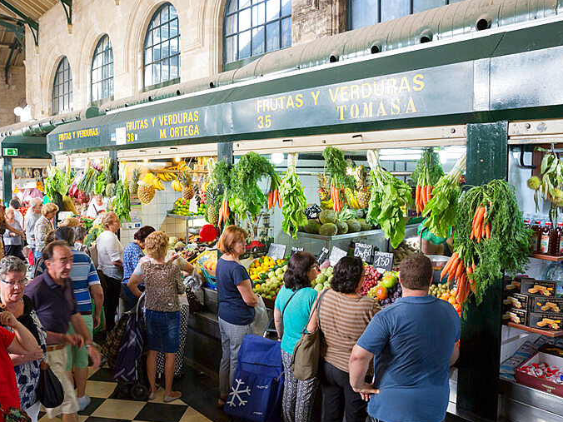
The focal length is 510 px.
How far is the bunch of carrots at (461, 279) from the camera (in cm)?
302.5
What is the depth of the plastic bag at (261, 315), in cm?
451.6
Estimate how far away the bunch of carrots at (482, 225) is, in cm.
281.2
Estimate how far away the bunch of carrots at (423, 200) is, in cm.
367.4
